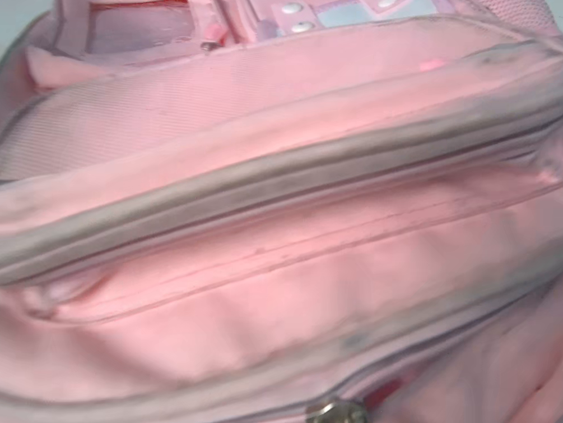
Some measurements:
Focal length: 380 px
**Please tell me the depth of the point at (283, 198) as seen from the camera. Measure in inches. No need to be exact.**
4 in.

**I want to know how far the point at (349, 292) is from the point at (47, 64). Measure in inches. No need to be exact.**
8 in.

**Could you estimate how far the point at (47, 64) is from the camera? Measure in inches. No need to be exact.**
8 in.

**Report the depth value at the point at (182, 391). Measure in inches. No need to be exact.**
3 in.

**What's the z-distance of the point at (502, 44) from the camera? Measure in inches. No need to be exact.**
5 in.

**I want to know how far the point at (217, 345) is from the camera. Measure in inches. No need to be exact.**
4 in.

